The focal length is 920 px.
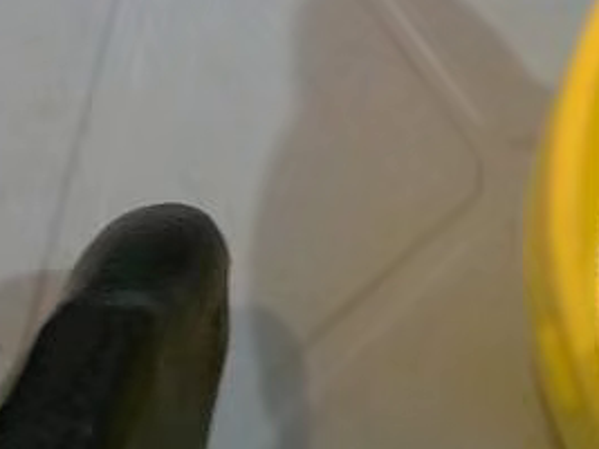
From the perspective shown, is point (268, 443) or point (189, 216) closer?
point (189, 216)

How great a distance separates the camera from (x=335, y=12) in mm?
174

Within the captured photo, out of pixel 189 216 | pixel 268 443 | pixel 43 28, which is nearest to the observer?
pixel 189 216

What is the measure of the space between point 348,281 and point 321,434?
0.03 meters

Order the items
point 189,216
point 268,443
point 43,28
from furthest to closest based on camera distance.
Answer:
point 43,28, point 268,443, point 189,216

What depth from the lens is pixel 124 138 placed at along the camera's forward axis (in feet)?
0.48

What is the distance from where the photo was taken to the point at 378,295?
14.7 centimetres

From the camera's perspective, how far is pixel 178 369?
0.256 feet

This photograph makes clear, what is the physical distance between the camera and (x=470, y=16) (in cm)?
18.6

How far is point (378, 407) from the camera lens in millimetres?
137

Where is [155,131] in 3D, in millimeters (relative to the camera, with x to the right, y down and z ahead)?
(-23, -15, 148)

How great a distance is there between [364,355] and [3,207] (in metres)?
0.06

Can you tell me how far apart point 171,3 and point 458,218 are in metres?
0.06

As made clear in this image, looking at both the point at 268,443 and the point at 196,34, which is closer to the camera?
the point at 268,443

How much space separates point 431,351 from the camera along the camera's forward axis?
5.69 inches

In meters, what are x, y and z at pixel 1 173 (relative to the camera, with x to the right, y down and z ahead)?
(-0.043, -0.007, 0.136)

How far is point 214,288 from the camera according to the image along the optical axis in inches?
3.77

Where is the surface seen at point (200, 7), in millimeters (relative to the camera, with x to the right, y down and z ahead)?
(-17, -39, 163)

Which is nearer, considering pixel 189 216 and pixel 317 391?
pixel 189 216

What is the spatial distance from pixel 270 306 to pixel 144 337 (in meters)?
0.07

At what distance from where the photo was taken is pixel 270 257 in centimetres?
14.4

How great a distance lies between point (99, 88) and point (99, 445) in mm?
94
